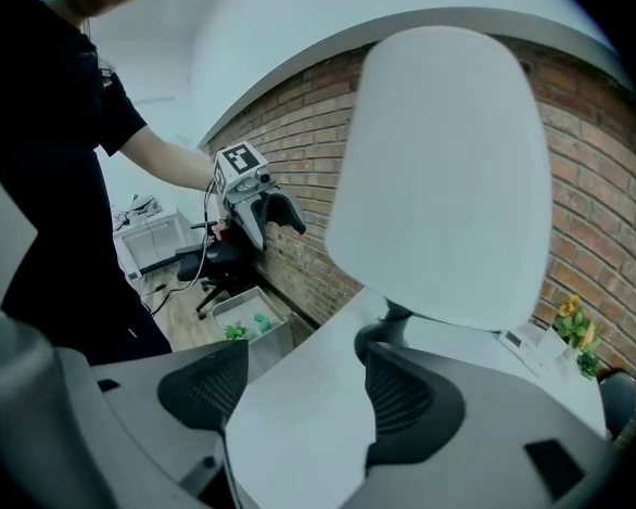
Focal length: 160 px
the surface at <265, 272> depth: 1.46 m
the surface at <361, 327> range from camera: 0.30 m
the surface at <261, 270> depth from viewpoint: 1.52 m
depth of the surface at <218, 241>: 1.36 m
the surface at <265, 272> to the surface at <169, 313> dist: 1.00 m
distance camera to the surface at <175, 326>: 1.02 m
